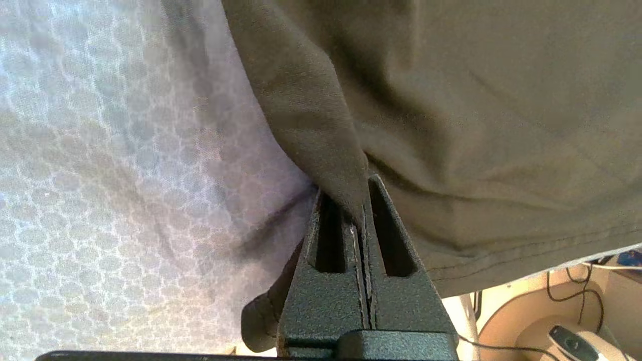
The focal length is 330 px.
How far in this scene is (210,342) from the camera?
14.1 cm

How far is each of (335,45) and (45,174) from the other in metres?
0.10

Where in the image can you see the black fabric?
(451, 100)

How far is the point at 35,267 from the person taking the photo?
0.10 meters

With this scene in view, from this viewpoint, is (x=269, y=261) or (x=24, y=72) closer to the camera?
(x=24, y=72)

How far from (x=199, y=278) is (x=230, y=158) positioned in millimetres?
50

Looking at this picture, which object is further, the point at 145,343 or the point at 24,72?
the point at 145,343

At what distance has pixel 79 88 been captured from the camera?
0.296 ft

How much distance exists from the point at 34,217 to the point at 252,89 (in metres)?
0.08

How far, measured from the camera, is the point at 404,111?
0.455 ft

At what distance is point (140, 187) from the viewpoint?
4.16 inches

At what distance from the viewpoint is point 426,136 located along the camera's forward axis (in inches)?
5.77

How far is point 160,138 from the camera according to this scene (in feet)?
0.34

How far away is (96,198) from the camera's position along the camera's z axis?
0.342 feet

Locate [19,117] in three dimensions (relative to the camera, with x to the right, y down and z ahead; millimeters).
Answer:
(-82, -18, 88)

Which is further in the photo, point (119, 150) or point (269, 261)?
point (269, 261)

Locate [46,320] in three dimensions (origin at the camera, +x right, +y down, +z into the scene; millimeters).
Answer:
(-93, 46, 110)
